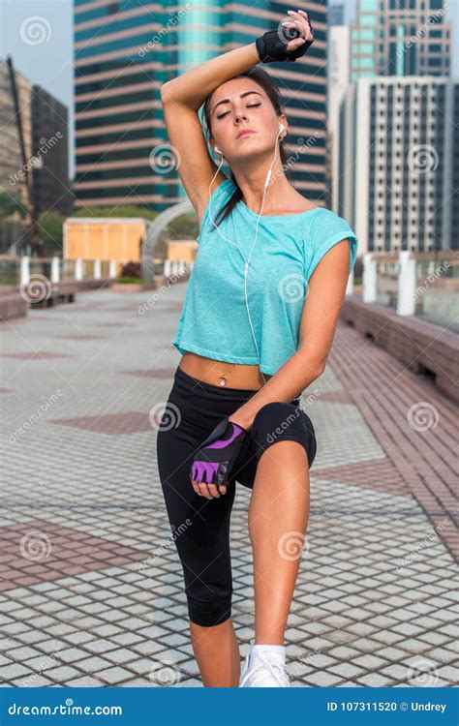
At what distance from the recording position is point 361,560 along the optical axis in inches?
187

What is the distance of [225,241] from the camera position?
2.32 metres

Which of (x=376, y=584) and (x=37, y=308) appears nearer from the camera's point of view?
(x=376, y=584)

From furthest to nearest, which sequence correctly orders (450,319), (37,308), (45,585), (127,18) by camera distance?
1. (127,18)
2. (37,308)
3. (450,319)
4. (45,585)

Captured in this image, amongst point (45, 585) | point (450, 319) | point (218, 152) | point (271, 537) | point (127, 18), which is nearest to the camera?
point (271, 537)

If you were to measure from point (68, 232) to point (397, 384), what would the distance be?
5523cm

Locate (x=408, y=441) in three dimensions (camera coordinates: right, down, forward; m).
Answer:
(1.44, 0.63, 7.89)

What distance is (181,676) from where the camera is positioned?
3.35m

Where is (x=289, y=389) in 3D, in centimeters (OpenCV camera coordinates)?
(13, 6, 209)

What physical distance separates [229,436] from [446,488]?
14.5 feet

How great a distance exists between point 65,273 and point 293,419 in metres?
33.3

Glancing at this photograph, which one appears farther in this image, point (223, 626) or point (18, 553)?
point (18, 553)

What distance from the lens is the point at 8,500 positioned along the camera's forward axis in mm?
5898

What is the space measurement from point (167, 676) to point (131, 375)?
913 centimetres

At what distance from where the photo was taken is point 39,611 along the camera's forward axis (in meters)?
4.03

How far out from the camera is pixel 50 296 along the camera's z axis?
1083 inches

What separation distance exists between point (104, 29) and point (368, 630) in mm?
77380

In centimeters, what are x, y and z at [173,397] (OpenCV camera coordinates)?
(-14, 9, 246)

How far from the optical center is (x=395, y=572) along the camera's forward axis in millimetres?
4574

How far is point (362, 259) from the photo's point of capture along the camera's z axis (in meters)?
23.1

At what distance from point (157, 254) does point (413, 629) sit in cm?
5390

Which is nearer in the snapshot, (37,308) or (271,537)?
(271,537)

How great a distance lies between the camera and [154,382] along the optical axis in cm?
1171
